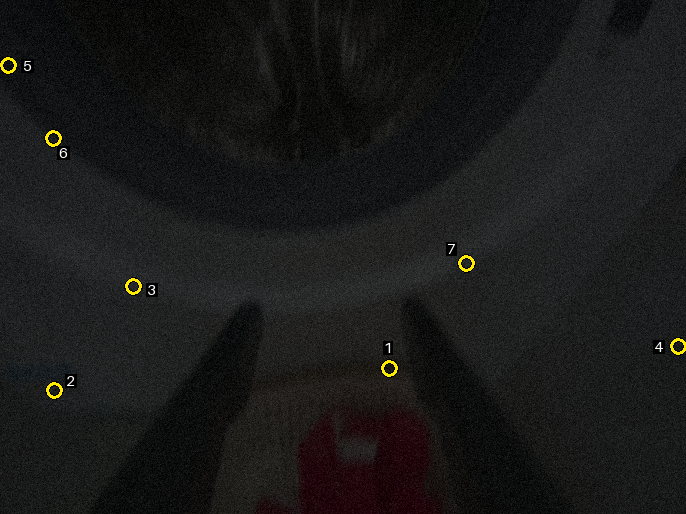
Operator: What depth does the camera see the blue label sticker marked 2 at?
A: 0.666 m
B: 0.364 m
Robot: B: 0.364 m
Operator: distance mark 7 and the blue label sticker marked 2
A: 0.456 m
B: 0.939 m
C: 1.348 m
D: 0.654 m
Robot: A: 0.456 m
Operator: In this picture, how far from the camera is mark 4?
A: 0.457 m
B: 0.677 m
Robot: B: 0.677 m
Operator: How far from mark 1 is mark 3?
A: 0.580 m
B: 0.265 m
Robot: B: 0.265 m
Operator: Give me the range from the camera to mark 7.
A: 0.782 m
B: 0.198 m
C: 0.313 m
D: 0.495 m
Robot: C: 0.313 m
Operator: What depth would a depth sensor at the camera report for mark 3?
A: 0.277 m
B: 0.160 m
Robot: A: 0.277 m
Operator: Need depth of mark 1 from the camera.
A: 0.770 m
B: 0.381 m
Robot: B: 0.381 m
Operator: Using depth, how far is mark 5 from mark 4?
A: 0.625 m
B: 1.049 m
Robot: B: 1.049 m
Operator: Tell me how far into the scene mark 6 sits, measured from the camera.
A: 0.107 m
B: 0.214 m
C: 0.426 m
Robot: B: 0.214 m
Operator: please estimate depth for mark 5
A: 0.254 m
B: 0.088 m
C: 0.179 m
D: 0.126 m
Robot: C: 0.179 m
